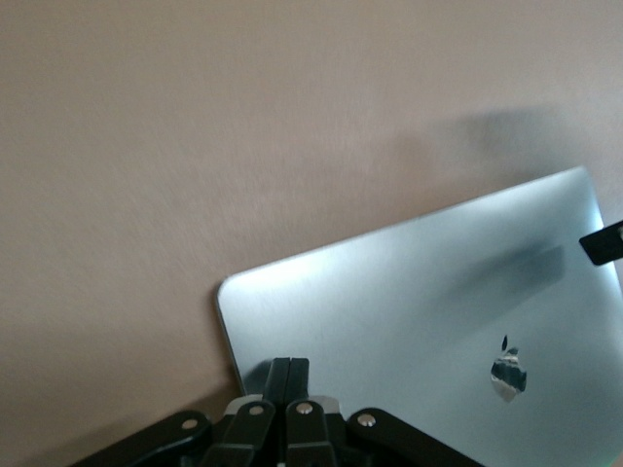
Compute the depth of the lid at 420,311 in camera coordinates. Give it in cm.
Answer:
20.2cm.
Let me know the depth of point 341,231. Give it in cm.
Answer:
Roughly 18.7cm.
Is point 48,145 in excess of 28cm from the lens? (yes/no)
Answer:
No
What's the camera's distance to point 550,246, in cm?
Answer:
Roughly 25.6cm.
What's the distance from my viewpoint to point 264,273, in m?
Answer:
Maybe 0.167m.
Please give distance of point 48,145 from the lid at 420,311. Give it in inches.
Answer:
Best guess: 7.2in.
